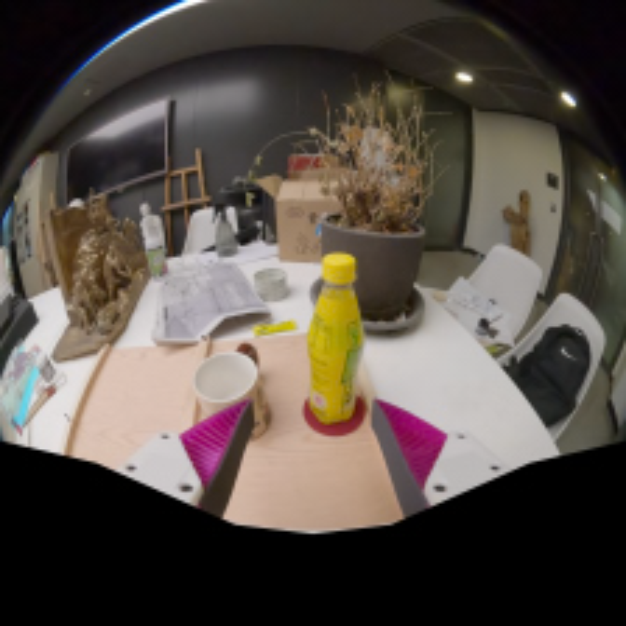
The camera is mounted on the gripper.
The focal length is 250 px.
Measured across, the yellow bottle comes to 5.4 cm.
